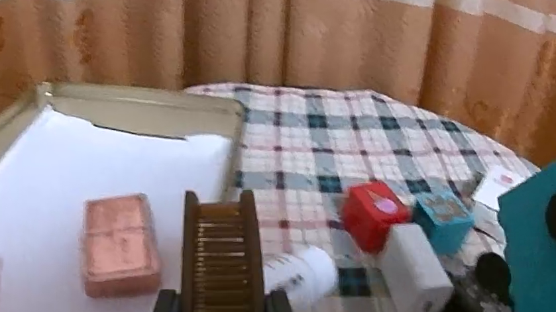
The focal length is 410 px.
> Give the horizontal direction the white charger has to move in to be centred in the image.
left
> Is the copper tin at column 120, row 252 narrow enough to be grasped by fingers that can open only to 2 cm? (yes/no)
No
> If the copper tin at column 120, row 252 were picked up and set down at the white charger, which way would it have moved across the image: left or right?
right
